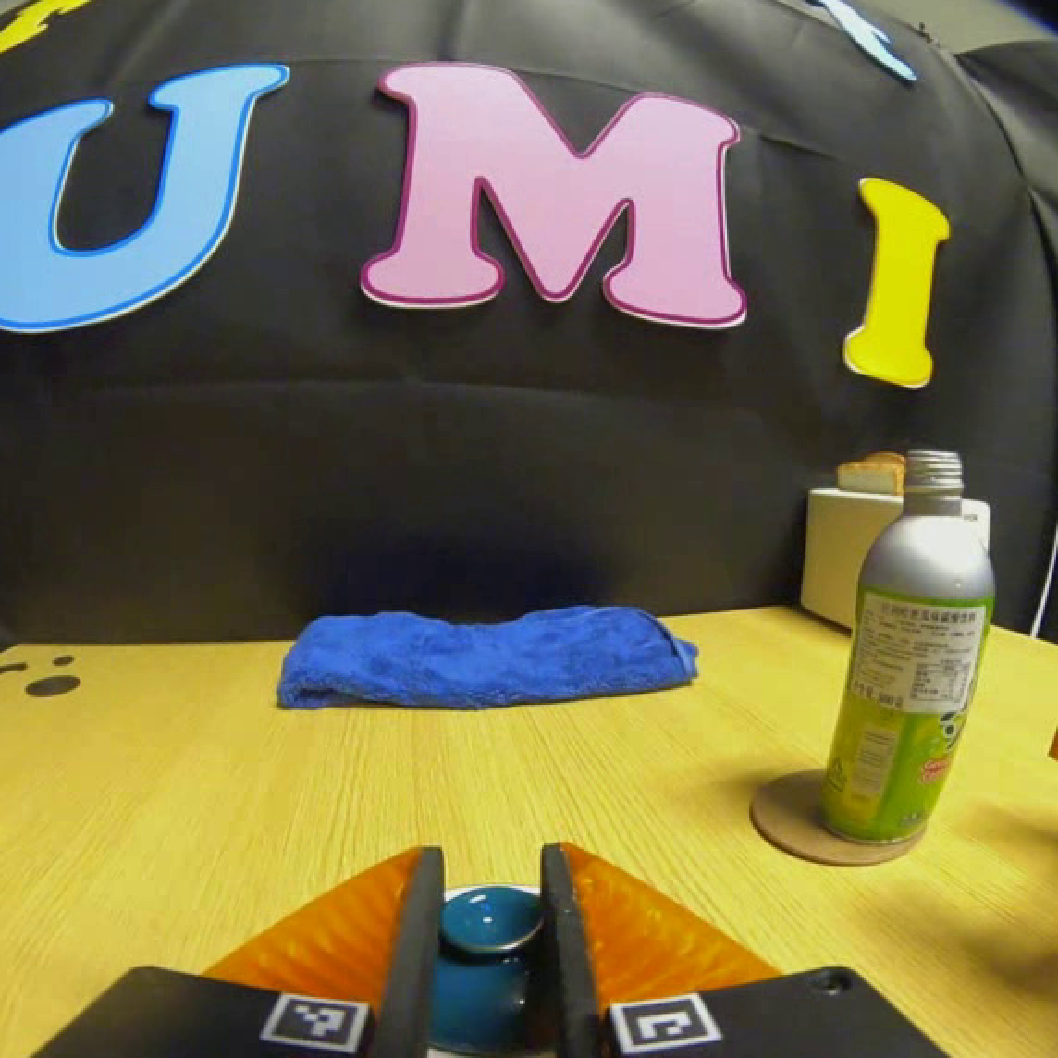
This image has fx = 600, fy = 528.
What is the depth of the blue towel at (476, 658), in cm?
48.8
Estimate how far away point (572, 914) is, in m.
0.101
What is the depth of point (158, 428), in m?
0.490
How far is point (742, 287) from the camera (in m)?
0.553
